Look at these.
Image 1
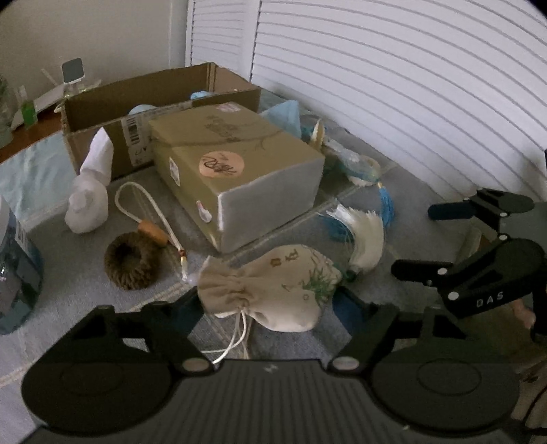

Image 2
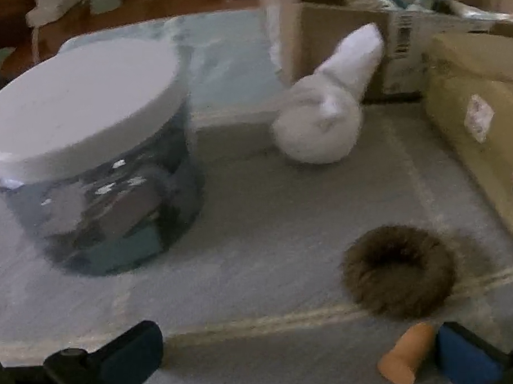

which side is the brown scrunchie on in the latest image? Right.
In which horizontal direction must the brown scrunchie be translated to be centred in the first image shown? Right.
